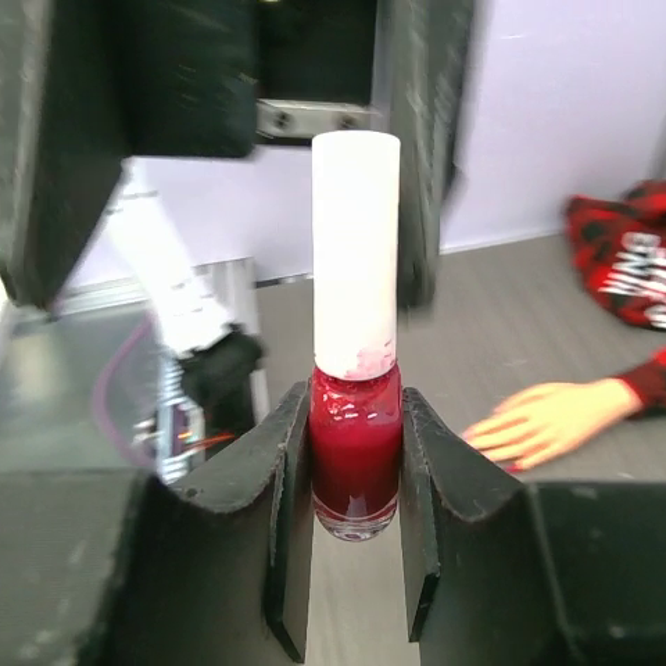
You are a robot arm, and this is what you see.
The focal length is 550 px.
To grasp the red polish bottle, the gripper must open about 1.5 cm.
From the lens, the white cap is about 9.4 cm away.
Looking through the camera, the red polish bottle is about 10.6 cm away.
